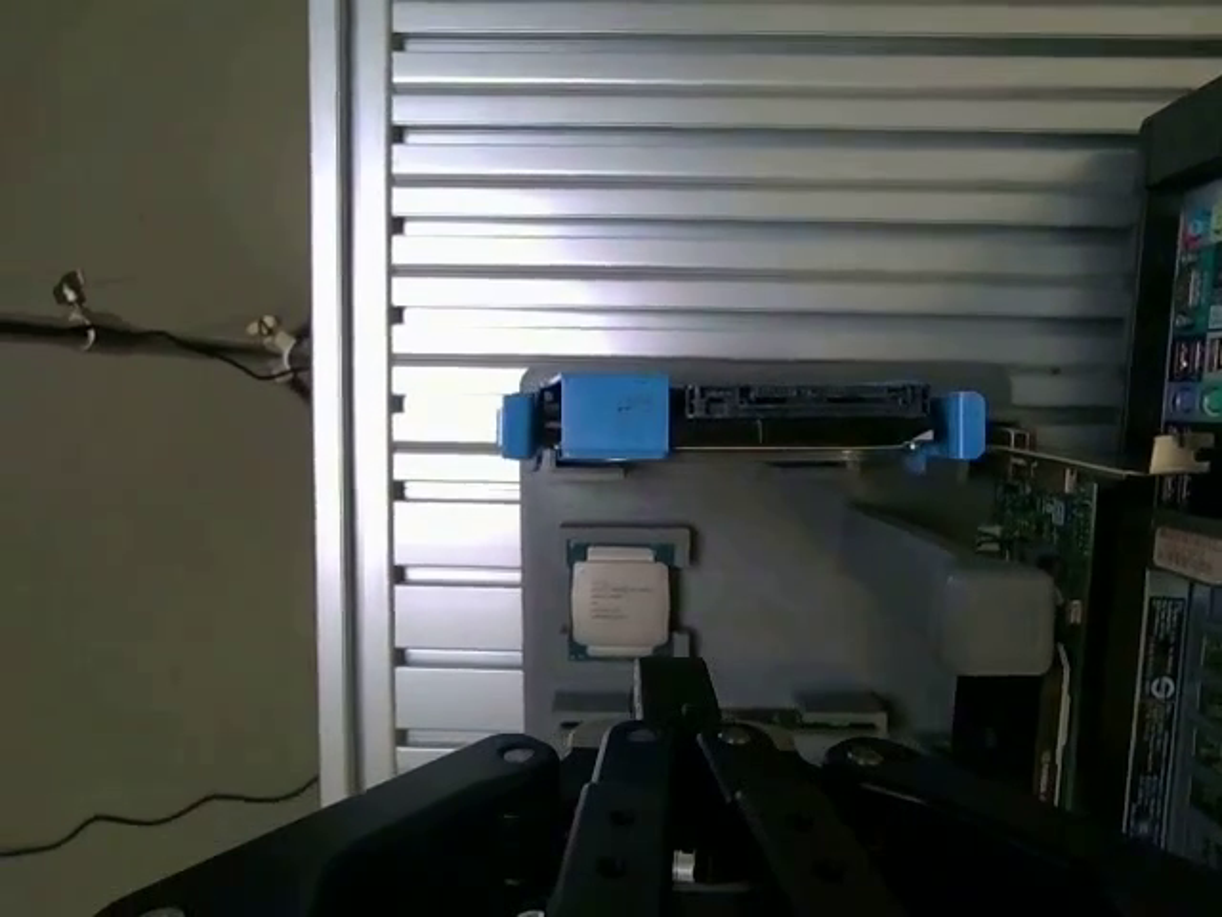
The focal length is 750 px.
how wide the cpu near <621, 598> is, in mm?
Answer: Around 43 mm across.
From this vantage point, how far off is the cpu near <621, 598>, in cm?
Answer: I'd estimate 31.8 cm.
